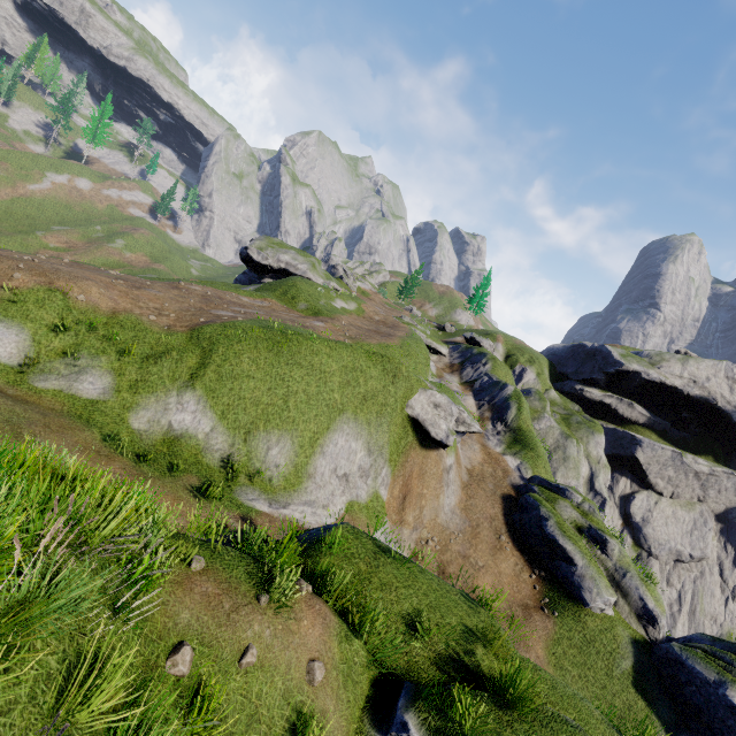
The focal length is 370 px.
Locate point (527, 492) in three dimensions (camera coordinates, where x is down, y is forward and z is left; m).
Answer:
(7.93, 23.38, -10.12)

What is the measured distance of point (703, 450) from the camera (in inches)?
1891

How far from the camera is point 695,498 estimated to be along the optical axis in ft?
145

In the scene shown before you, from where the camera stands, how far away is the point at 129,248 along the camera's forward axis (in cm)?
6844

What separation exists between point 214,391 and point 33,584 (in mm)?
12132

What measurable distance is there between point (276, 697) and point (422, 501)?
578 inches

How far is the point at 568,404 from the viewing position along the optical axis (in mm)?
48250

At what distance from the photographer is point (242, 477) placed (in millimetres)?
14461

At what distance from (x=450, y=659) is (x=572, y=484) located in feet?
117

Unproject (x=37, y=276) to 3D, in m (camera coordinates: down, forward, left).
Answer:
(-3.78, 15.20, 13.66)

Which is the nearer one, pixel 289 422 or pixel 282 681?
pixel 282 681

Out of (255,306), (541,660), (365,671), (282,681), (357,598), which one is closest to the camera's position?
(282,681)

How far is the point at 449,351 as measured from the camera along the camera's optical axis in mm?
47500

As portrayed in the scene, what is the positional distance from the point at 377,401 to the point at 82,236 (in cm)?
7428

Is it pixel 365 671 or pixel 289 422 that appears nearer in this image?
pixel 365 671

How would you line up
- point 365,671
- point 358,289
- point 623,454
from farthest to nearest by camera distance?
point 358,289
point 623,454
point 365,671

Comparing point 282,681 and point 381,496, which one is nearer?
point 282,681

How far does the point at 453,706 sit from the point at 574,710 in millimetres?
3517

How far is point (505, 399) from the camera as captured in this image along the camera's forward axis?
107 feet

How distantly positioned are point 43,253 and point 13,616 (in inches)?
2964

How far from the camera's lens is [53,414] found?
11.9 m

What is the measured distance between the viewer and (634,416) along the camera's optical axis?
48969mm

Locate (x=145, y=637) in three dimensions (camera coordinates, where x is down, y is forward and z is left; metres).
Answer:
(3.42, 4.67, 2.82)
